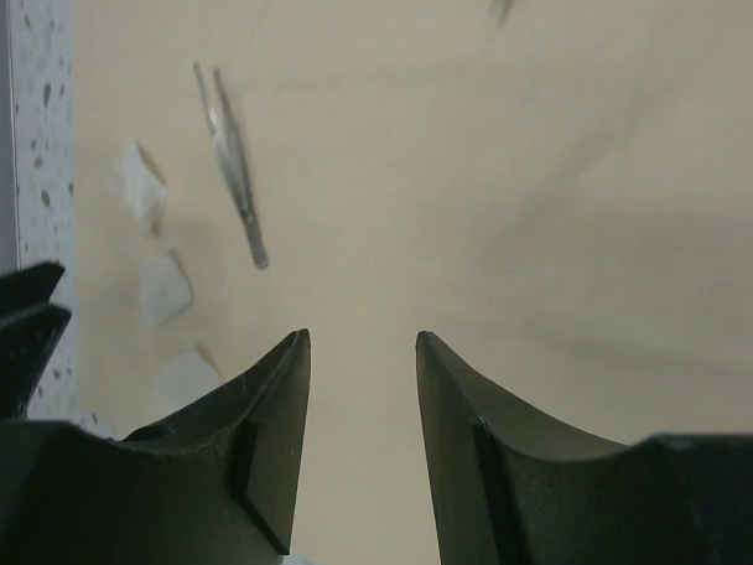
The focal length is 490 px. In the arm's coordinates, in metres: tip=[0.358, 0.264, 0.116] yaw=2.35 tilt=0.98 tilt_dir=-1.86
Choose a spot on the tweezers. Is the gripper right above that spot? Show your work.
Tweezers: pixel (235, 166)
Where the gripper would land: (487, 310)
Gap right in the picture ≈ -0.170 m
Gap up in the picture ≈ 0.083 m
Picture right, in the arm's axes = (cos(yaw), sin(yaw)) = (cos(2.35), sin(2.35)) = (-0.703, 0.711)
Picture up, in the arm's axes = (-sin(yaw), cos(yaw)) = (-0.711, -0.703)
Move = gap right × picture right + gap up × picture up = -0.170 × (-0.703, 0.711) + 0.083 × (-0.711, -0.703) = (0.060, -0.179) m
Goal = tip + move = (0.358, 0.264) + (0.060, -0.179) = (0.418, 0.085) m
Length of the move = √(0.060² + (-0.179)²) = 0.189 m
Lined up (within 0.02 m)? 0.189 ≥ 0.02, so no
